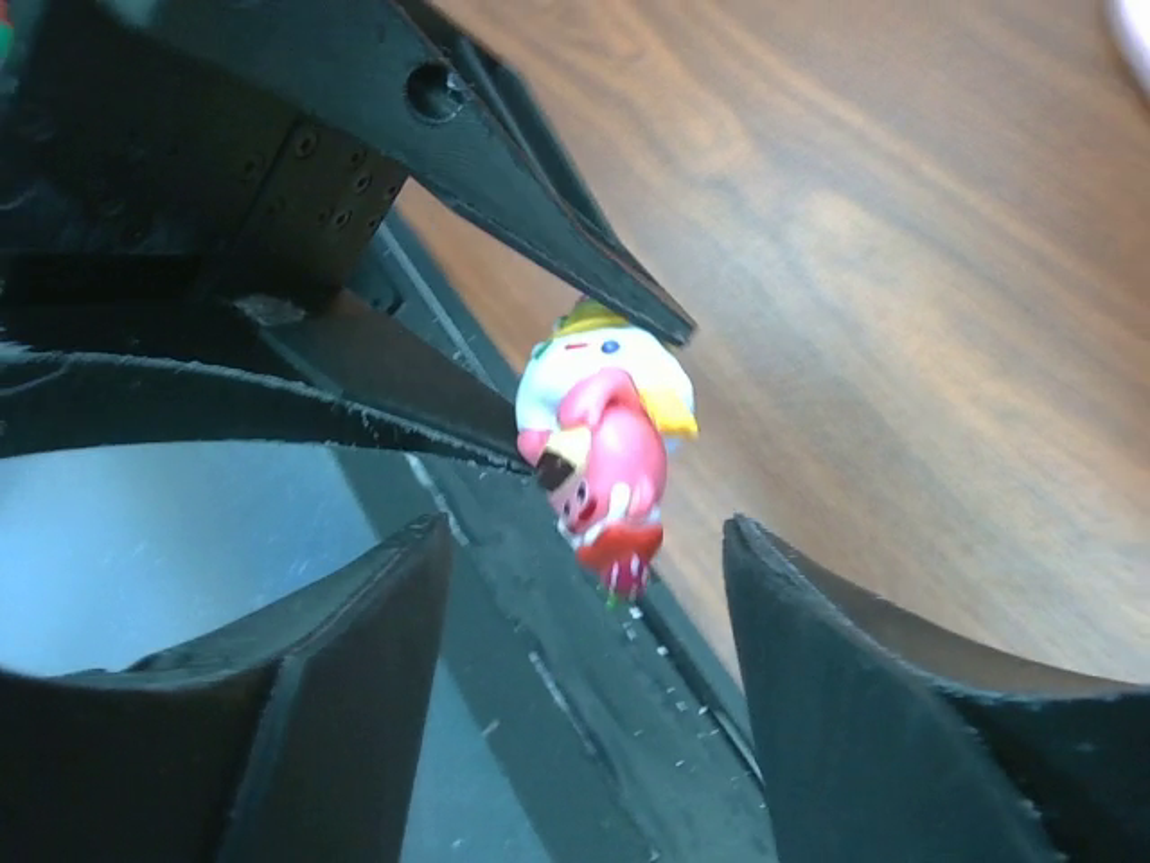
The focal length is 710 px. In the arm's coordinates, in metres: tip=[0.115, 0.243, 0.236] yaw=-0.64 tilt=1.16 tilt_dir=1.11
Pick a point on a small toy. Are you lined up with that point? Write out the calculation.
Small toy: pixel (604, 400)
Where the gripper would land, going straight down: (582, 527)
Error right in the picture ≈ 0.010 m
Error up in the picture ≈ 0.023 m
Picture right, in the arm's axes = (cos(yaw), sin(yaw)) = (cos(-0.64), sin(-0.64)) = (0.802, -0.597)
Picture up, in the arm's axes = (-sin(yaw), cos(yaw)) = (0.597, 0.802)
Move = error right × picture right + error up × picture up = 0.010 × (0.802, -0.597) + 0.023 × (0.597, 0.802) = (0.022, 0.012) m
Goal = tip + move = (0.115, 0.243) + (0.022, 0.012) = (0.137, 0.255) m
Distance to move = √(0.022² + 0.012²) = 0.025 m
Lined up (within 0.02 m)? 0.025 ≥ 0.02, so no
